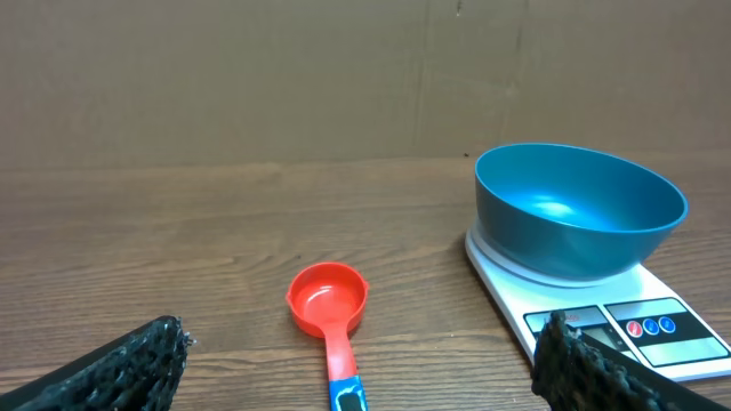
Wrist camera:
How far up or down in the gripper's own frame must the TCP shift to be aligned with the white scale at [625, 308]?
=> 5.4 inches down
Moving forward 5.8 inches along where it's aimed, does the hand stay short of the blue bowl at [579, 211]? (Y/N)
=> Y
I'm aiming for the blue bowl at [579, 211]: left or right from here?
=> right
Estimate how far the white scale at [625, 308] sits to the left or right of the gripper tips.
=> 8.4 inches to the right
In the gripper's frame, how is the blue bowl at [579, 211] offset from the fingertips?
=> 8.9 inches to the right; 4.1 inches down; 10.9 inches forward
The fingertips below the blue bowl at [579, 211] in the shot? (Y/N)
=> Y
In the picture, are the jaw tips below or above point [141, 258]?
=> below
